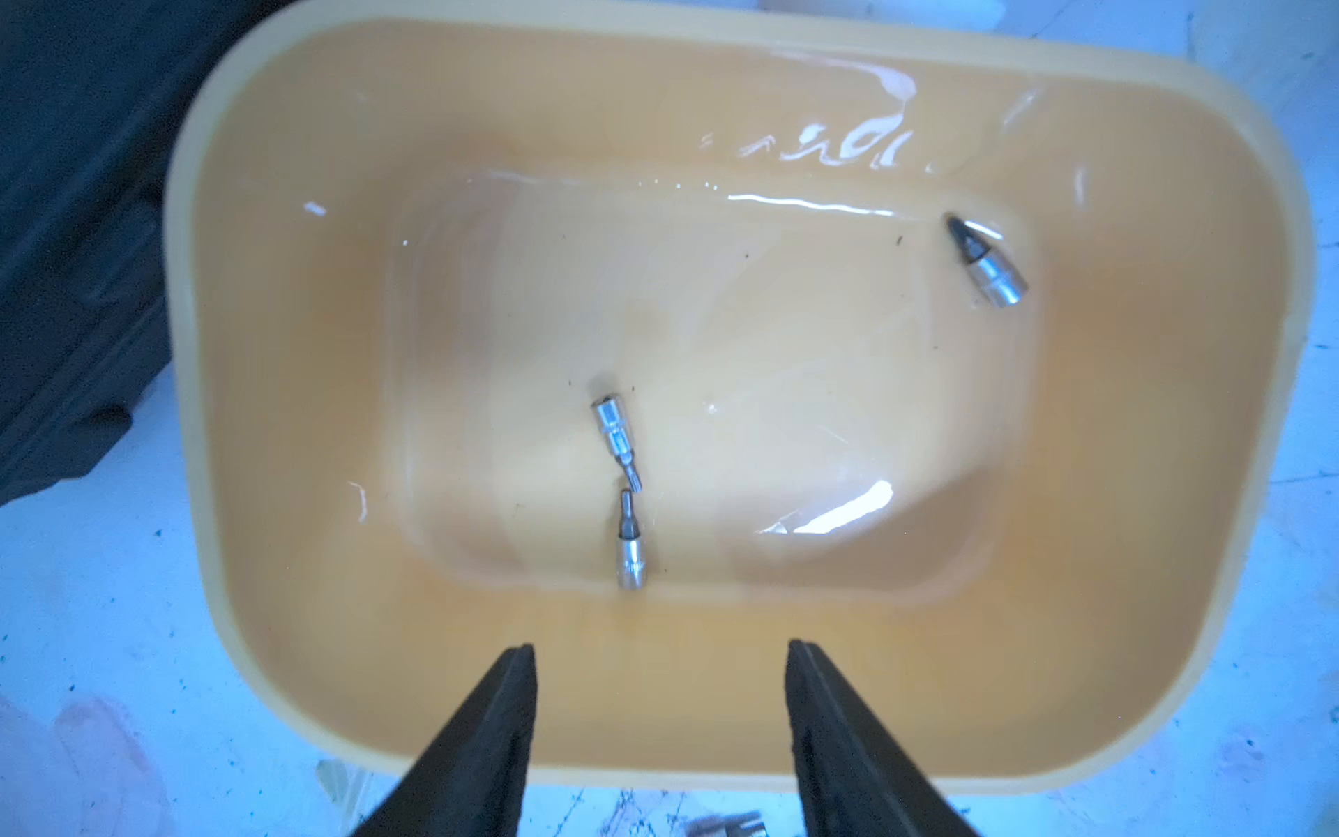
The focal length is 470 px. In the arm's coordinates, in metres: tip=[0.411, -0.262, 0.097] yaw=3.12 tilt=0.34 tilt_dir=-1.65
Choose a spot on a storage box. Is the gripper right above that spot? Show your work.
Storage box: at (182, 238)
Going straight down, the gripper lands at: (657, 523)
Offset right in the picture ≈ -0.098 m
Offset up in the picture ≈ 0.083 m
Picture right, in the arm's axes = (cos(yaw), sin(yaw)) = (cos(3.12), sin(3.12)) = (-1.000, 0.022)
Picture up, in the arm's axes = (-sin(yaw), cos(yaw)) = (-0.022, -1.000)
Move = offset right × picture right + offset up × picture up = -0.098 × (-1.000, 0.022) + 0.083 × (-0.022, -1.000) = (0.096, -0.085) m
New position = tip + move = (0.411, -0.262) + (0.096, -0.085) = (0.507, -0.347) m
Length of the move = √(0.096² + (-0.085)²) = 0.128 m
Lined up (within 0.02 m)? 0.128 ≥ 0.02, so no
